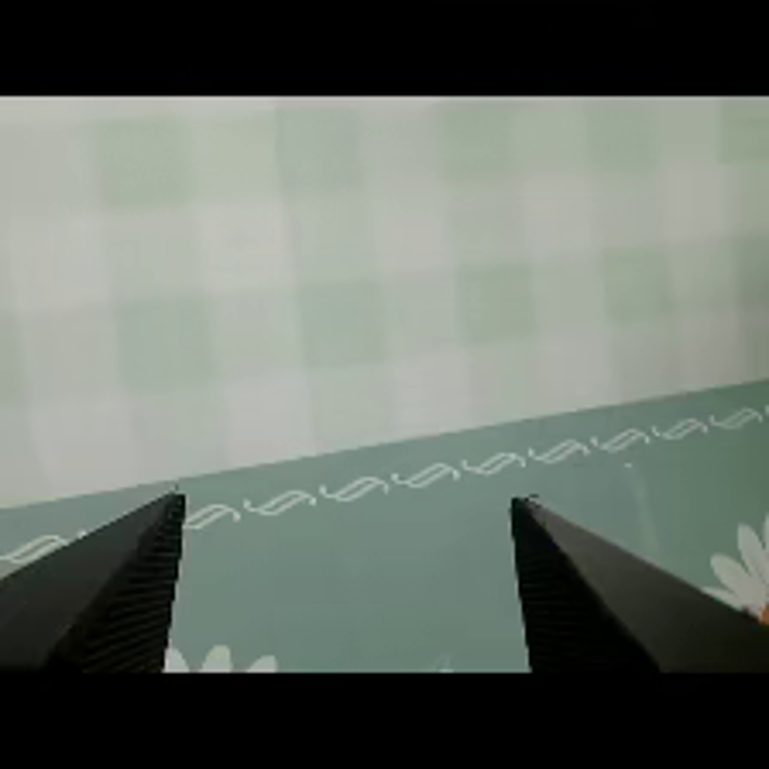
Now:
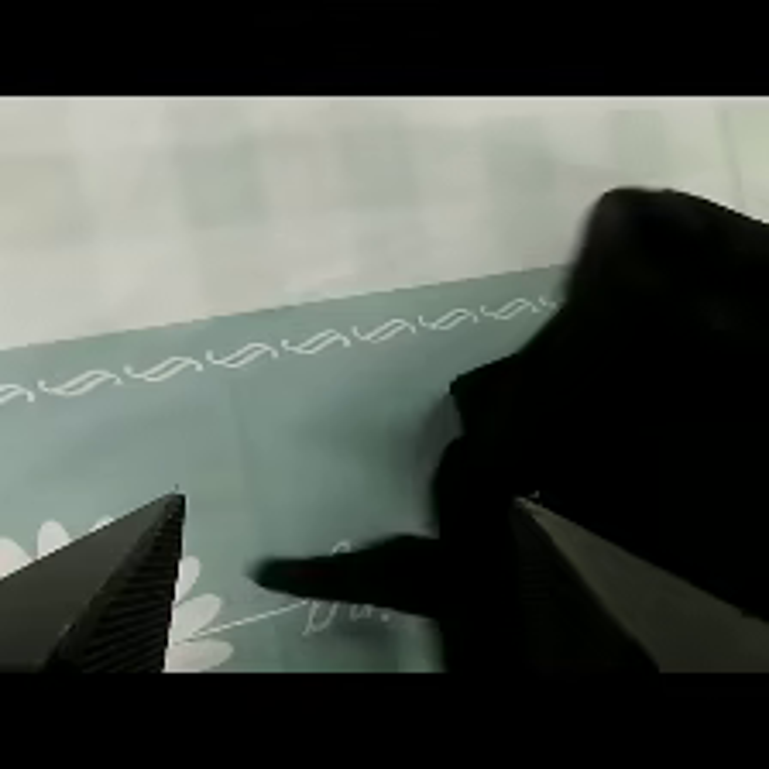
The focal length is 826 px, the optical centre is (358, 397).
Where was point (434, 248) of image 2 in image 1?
[546, 381]
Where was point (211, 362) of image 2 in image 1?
[324, 496]
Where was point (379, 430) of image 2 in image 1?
[484, 563]
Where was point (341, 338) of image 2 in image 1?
[451, 471]
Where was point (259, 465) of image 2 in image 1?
[366, 597]
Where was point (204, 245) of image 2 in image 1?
[322, 382]
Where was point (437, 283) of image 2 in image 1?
[548, 415]
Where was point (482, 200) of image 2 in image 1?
[596, 331]
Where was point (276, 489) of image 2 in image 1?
[381, 620]
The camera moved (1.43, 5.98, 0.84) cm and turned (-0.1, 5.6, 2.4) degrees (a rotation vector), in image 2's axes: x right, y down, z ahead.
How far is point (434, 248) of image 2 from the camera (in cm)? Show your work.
Same point in image 1: (546, 381)
Lens distortion: small
With the camera's turn undone = (546, 381) rotated by (0.1, -5.6, -2.4) degrees = (462, 374)
Shift in y = 374 - 248 = 126 px
Pixels from centre = 374 - 397 = -23 px
Depth = (focal length * move down - pixels from centre * move ahead) / shift = (826 * 5.98 - (-23) * 0.84) / 126 = (4939.48 - (-19.32)) / 126 = 4958.8 / 126 = 39.4 cm
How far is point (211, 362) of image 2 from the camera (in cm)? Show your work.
Same point in image 1: (324, 496)
Lens distortion: small
With the camera's turn undone = (324, 496) rotated by (0.1, -5.6, -2.4) degrees = (247, 498)
Shift in y = 498 - 362 = 136 px
Pixels from centre = 498 - 397 = 101 px
Depth = (focal length * move down - pixels from centre * move ahead) / shift = (826 * 5.98 - 101 * 0.84) / 136 = (4939.48 - 84.84) / 136 = 4854.64 / 136 = 35.7 cm
